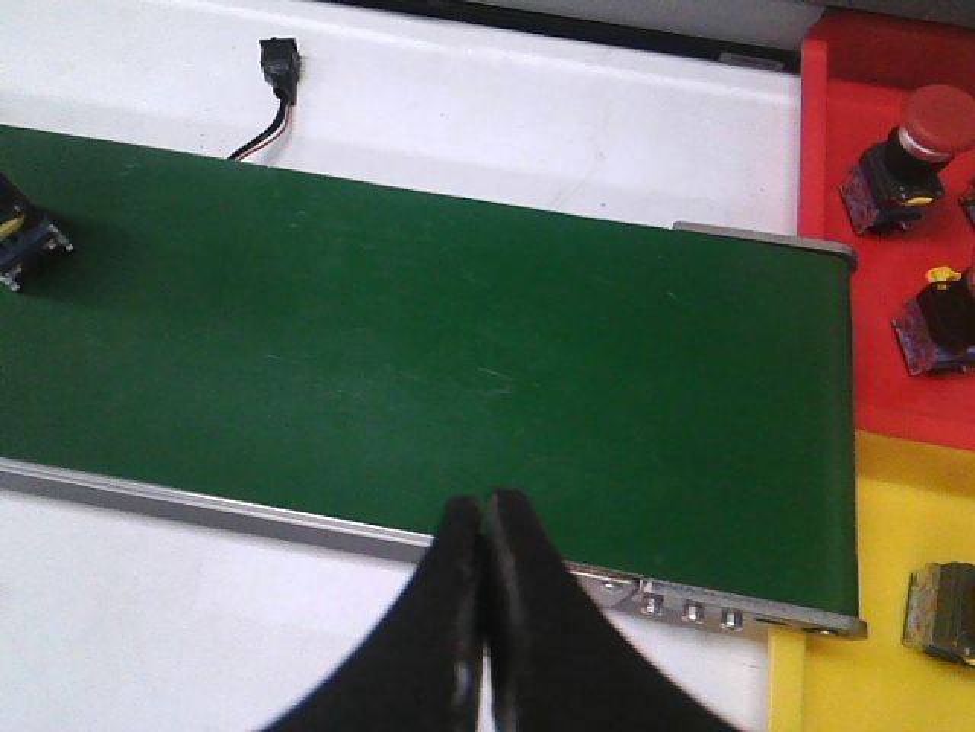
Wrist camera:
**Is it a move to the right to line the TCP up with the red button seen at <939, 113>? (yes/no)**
Yes.

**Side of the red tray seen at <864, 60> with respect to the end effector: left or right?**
Right.

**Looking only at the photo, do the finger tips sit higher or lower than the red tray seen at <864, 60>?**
Lower.

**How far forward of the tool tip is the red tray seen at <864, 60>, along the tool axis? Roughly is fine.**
37 cm.

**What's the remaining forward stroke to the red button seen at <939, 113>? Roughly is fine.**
26 cm.

